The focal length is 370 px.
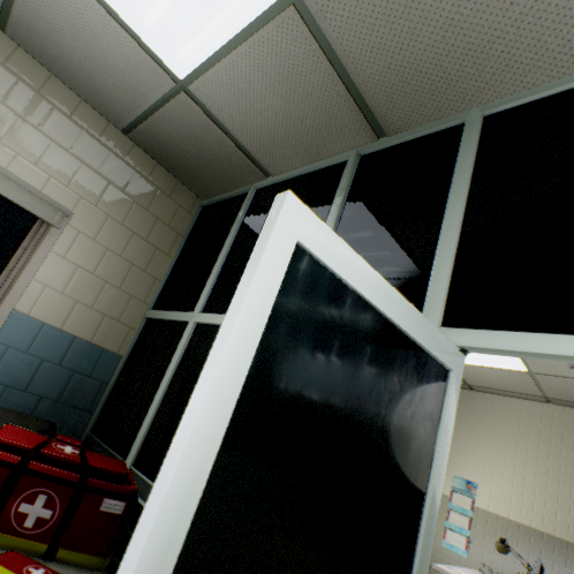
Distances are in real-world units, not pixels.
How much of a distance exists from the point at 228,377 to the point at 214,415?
3.1 inches

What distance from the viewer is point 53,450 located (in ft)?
4.79

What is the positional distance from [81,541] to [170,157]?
9.25 feet

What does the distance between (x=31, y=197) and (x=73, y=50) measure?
1056mm

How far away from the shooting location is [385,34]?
1.79 meters

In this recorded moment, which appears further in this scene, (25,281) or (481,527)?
(481,527)

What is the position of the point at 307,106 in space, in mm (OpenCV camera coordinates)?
(114, -1102, 2285)

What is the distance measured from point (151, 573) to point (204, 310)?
7.01 feet

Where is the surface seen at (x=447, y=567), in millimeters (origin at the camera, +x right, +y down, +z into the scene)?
(1712, 3025, 4103)

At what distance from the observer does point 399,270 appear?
1.80 metres

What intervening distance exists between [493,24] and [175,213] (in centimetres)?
270

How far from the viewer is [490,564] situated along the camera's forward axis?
17.1 ft

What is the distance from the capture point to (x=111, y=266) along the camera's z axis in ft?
9.90

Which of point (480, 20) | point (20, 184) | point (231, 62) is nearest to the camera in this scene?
point (480, 20)

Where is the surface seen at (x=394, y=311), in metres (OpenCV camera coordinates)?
(0.32, 0.08, 1.16)

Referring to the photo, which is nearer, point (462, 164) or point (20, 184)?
point (462, 164)

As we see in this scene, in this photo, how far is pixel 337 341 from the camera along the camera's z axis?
100 centimetres

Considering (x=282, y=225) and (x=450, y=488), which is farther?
(x=450, y=488)

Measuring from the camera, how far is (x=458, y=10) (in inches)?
64.1

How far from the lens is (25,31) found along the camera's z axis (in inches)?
94.8

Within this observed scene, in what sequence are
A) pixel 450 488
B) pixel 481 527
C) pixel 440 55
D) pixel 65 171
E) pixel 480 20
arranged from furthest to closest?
pixel 450 488, pixel 481 527, pixel 65 171, pixel 440 55, pixel 480 20

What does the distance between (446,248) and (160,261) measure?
2.52 metres

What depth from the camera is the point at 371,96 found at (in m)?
2.10
